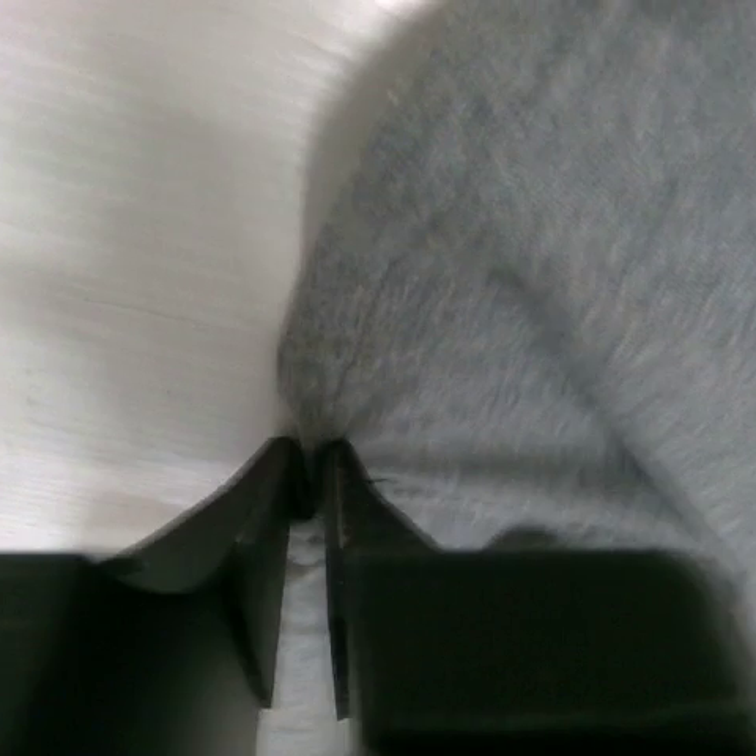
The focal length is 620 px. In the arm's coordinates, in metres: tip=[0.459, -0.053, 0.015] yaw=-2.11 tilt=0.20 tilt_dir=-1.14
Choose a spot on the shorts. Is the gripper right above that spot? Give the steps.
Shorts: pixel (580, 237)
Going straight down, the gripper lands at: (308, 450)
Error right in the image ≈ 0.051 m
Error up in the image ≈ 0.056 m
Image right, in the arm's axes = (cos(yaw), sin(yaw)) = (cos(-2.11), sin(-2.11)) = (-0.513, -0.858)
Image up, in the arm's axes = (-sin(yaw), cos(yaw)) = (0.858, -0.513)
Move = error right · image right + error up · image up = 0.051 · (-0.513, -0.858) + 0.056 · (0.858, -0.513) = (0.022, -0.072) m
Target = tip + move = (0.459, -0.053) + (0.022, -0.072) = (0.481, -0.125) m
Length of the move = √(0.022² + (-0.072)²) = 0.075 m
Lined up (within 0.02 m)? 0.075 ≥ 0.02, so no
